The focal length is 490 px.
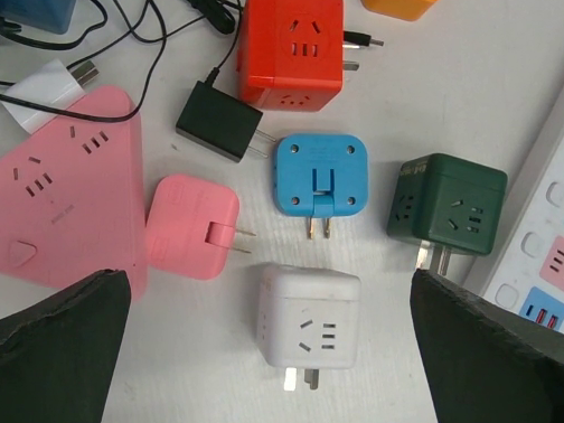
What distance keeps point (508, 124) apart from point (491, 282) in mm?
134

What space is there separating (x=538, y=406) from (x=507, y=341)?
0.046ft

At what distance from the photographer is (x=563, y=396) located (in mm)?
70

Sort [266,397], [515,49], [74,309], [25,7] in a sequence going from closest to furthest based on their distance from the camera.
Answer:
[74,309] → [25,7] → [266,397] → [515,49]

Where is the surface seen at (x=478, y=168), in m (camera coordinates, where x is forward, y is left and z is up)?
(0.319, -0.128, 0.028)

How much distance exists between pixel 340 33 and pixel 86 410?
26.2cm

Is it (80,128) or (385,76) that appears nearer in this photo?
(80,128)

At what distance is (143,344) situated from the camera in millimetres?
329

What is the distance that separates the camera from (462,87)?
388 mm

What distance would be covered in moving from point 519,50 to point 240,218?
0.879 feet

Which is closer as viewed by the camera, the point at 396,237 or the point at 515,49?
the point at 396,237

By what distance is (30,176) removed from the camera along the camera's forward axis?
0.295 meters

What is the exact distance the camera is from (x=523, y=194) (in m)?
0.364

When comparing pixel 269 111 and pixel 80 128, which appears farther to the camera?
pixel 269 111

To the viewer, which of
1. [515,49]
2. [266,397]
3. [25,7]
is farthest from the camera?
[515,49]

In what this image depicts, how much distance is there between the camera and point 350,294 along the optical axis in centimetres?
30.1

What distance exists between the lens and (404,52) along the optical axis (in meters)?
0.380

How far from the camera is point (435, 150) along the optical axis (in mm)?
379

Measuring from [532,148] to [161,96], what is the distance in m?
0.286

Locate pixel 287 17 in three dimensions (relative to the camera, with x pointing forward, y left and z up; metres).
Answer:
(0.301, -0.003, 0.119)

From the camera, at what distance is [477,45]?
393mm

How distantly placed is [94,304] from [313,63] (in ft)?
0.737

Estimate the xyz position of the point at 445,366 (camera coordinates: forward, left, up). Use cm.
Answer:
(11.7, -4.0, -3.7)
